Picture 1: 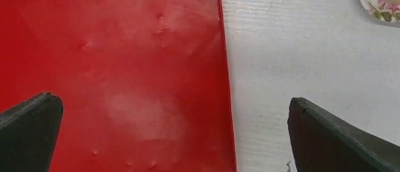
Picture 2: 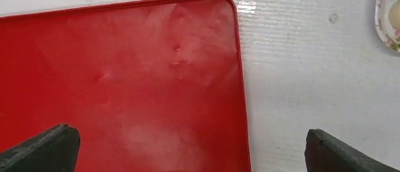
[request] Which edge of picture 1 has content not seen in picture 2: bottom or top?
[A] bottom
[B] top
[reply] [A] bottom
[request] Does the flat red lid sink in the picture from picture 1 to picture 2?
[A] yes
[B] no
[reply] [A] yes
